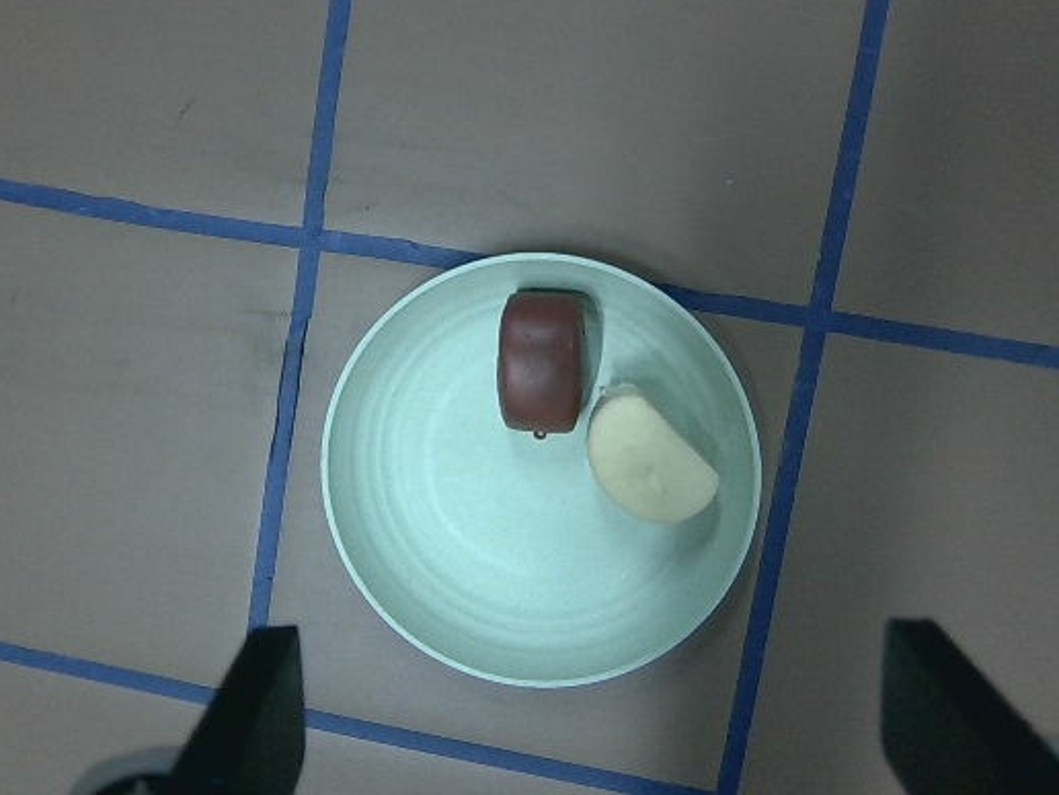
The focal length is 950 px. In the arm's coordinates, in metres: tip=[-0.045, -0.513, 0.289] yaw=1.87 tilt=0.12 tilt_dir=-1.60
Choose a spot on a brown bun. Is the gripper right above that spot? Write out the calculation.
Brown bun: at (544, 358)
Where the gripper would land: (605, 393)
Gap right in the image ≈ -0.026 m
Gap up in the image ≈ 0.017 m
Image right, in the arm's axes = (cos(yaw), sin(yaw)) = (cos(1.87), sin(1.87)) = (-0.295, 0.956)
Image up, in the arm's axes = (-sin(yaw), cos(yaw)) = (-0.956, -0.295)
Move = gap right × image right + gap up × image up = -0.026 × (-0.295, 0.956) + 0.017 × (-0.956, -0.295) = (-0.009, -0.030) m
Target = tip + move = (-0.045, -0.513) + (-0.009, -0.030) = (-0.054, -0.543) m
Distance to move = √((-0.009)² + (-0.030)²) = 0.031 m
Lined up (within 0.02 m)? 0.031 ≥ 0.02, so no
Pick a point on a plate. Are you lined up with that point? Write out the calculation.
Plate: at (448, 528)
Where the gripper would land: (605, 393)
Gap right in the image ≈ -0.076 m
Gap up in the image ≈ -0.071 m
Image right, in the arm's axes = (cos(yaw), sin(yaw)) = (cos(1.87), sin(1.87)) = (-0.295, 0.956)
Image up, in the arm's axes = (-sin(yaw), cos(yaw)) = (-0.956, -0.295)
Move = gap right × image right + gap up × image up = -0.076 × (-0.295, 0.956) + (-0.071) × (-0.956, -0.295) = (0.090, -0.052) m
Target = tip + move = (-0.045, -0.513) + (0.090, -0.052) = (0.045, -0.565) m
Distance to move = √(0.090² + (-0.052)²) = 0.104 m
Lined up (within 0.02 m)? 0.104 ≥ 0.02, so no
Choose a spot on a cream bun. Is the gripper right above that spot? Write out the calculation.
Cream bun: at (653, 455)
Where the gripper would land: (605, 393)
Gap right in the image ≈ 0.021 m
Gap up in the image ≈ -0.024 m
Image right, in the arm's axes = (cos(yaw), sin(yaw)) = (cos(1.87), sin(1.87)) = (-0.295, 0.956)
Image up, in the arm's axes = (-sin(yaw), cos(yaw)) = (-0.956, -0.295)
Move = gap right × image right + gap up × image up = 0.021 × (-0.295, 0.956) + (-0.024) × (-0.956, -0.295) = (0.017, 0.027) m
Target = tip + move = (-0.045, -0.513) + (0.017, 0.027) = (-0.028, -0.486) m
Distance to move = √(0.017² + 0.027²) = 0.032 m
Lined up (within 0.02 m)? 0.032 ≥ 0.02, so no
